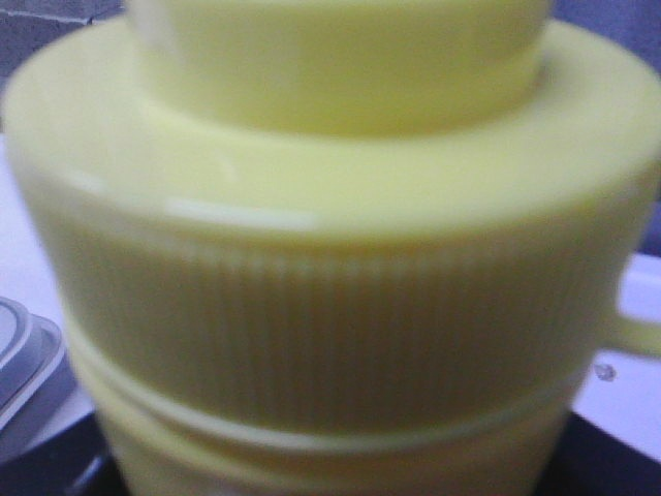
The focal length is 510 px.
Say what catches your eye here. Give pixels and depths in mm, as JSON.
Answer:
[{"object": "scale", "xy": [21, 352], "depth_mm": 201}]

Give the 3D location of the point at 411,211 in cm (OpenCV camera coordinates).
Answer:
(1.3, -0.4, 7.7)

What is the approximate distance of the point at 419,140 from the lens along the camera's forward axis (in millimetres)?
97

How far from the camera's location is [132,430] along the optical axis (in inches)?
2.83

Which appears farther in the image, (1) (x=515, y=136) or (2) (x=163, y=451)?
(1) (x=515, y=136)

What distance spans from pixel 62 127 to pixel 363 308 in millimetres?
80

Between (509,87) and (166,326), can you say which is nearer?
(166,326)

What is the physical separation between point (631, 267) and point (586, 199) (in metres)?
0.189

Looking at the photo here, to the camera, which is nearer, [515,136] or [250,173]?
[250,173]

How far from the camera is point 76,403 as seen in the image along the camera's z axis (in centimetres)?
22.0

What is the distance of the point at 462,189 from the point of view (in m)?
0.089

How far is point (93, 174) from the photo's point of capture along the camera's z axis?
8.8 cm

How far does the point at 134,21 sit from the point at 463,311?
0.293ft

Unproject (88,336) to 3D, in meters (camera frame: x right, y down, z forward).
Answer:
(-0.039, 0.016, 0.083)

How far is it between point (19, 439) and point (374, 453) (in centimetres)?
19.4

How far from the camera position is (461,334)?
75 mm

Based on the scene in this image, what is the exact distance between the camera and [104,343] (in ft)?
0.262

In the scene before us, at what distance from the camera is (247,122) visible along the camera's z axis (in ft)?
0.301
